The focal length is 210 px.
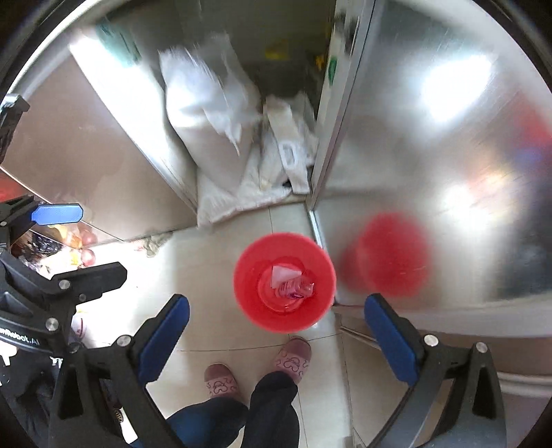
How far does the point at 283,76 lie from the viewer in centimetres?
36.0

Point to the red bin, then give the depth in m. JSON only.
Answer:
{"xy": [321, 276], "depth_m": 0.506}

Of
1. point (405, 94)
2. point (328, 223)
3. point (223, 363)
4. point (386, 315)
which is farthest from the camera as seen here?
point (223, 363)

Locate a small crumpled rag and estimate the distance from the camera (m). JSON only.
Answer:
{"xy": [155, 243], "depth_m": 0.691}

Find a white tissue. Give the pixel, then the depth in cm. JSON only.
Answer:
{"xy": [281, 274], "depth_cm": 62.6}

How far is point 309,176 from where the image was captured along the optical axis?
559mm

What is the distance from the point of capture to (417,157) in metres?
0.152

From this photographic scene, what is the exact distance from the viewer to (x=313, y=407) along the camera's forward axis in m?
0.549

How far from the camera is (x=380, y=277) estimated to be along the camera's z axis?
0.934ft

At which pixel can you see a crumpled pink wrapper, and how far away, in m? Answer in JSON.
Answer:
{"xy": [297, 288], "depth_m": 0.592}

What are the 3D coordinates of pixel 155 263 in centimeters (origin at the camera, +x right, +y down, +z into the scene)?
(-46.7, 10.7, 70.2)

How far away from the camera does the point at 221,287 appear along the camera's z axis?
686 mm

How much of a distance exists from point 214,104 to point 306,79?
0.209m

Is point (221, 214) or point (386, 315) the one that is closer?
point (386, 315)

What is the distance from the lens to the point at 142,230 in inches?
23.80

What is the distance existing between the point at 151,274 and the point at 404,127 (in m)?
0.844

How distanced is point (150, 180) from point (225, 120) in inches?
7.82

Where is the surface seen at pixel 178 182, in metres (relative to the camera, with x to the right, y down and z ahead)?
(-0.244, -0.129, 0.463)

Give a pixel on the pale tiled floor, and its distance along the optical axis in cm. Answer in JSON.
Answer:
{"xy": [204, 276], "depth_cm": 69.6}

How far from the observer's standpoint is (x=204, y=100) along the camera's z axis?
0.299 m

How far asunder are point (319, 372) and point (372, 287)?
46.2 centimetres

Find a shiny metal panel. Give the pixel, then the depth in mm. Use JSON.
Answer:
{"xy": [431, 138], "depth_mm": 125}

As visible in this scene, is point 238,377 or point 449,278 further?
point 238,377
